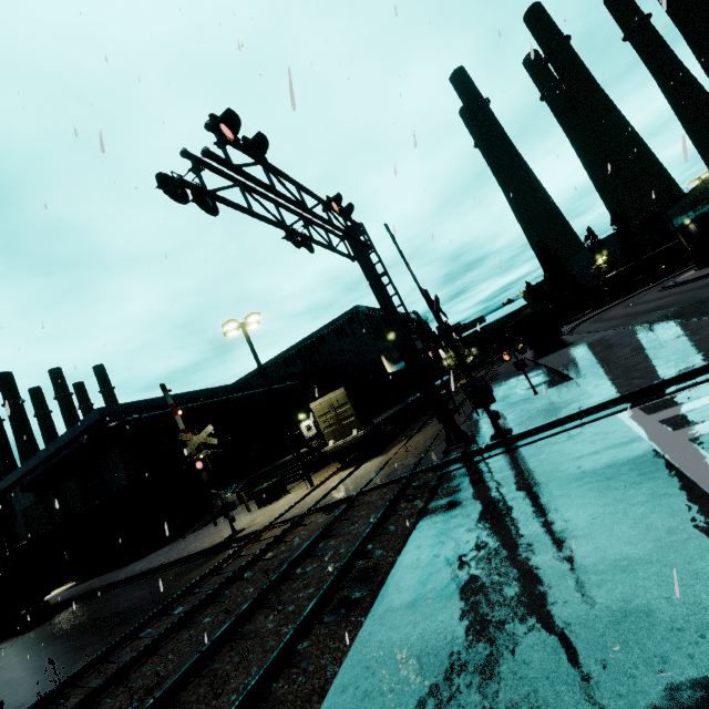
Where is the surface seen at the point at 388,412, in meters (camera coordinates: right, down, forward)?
(2.19, 3.77, 22.97)

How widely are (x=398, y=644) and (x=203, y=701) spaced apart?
10.1ft

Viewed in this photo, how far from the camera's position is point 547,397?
13.2 m

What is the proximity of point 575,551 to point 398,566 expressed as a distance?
3083 millimetres

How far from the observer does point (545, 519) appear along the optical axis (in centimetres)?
572

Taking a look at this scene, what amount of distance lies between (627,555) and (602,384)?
8.54 metres

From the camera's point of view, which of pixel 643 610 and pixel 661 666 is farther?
pixel 643 610

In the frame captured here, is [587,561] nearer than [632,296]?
Yes

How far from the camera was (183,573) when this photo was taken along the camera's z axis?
47.5 feet

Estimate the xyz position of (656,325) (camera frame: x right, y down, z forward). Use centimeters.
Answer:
(1492, -145, 1752)

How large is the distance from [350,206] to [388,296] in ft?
11.3

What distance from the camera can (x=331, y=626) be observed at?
5.44 m

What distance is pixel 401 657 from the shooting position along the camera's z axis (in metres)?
4.25

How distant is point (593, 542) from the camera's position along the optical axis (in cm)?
464

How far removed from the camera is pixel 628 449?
265 inches

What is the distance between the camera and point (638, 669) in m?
2.89

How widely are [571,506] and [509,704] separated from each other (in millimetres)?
3431

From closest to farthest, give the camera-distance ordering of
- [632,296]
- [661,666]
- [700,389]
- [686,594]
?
[661,666], [686,594], [700,389], [632,296]

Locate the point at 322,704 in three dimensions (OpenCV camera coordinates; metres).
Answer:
(-0.37, 4.06, 4.12)

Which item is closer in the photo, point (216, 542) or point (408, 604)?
point (408, 604)

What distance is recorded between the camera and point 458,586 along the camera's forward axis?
200 inches

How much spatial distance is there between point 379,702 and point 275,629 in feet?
10.2

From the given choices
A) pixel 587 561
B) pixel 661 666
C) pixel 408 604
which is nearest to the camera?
pixel 661 666
